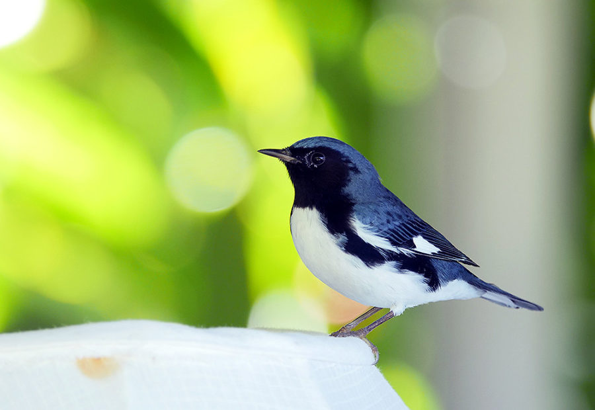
Q: longest dimension the bird
Options: 0.191 metres | 0.050 metres | 0.078 metres | 0.122 metres
A: 0.122 metres
Q: How far does the bird lie from the point of view of this shot?
Options: 0.306 metres | 0.498 metres
A: 0.306 metres
Q: Compared to 0.1 metres, is the bird wider?
Options: Yes | No
A: No
